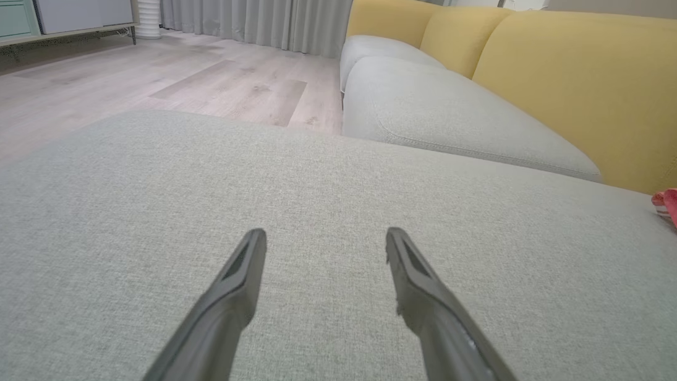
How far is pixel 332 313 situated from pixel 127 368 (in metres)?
0.116

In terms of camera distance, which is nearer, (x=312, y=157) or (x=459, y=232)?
(x=459, y=232)

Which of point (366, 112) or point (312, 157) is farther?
point (366, 112)

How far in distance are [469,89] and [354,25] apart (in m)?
1.951

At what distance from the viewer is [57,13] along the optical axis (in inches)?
66.44

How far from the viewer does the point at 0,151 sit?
90.3 cm

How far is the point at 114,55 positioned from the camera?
210.2cm

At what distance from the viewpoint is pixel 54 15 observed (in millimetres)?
1667

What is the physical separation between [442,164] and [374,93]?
0.554 meters

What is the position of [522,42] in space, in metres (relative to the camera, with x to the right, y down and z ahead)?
(0.712, -0.570, 1.215)

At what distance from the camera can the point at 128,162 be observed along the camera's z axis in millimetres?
296

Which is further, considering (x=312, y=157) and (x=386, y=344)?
(x=312, y=157)

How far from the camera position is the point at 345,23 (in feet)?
11.273

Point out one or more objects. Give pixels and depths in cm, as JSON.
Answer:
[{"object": "yellow backrest", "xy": [597, 89], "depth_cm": 82.0}]

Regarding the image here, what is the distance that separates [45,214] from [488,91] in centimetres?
124.2

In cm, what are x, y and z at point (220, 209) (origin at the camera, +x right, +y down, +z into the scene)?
(-10.0, 1.6, 24.9)

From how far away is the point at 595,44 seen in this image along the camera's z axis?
86.5cm

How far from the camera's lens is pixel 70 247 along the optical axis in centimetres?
19.4
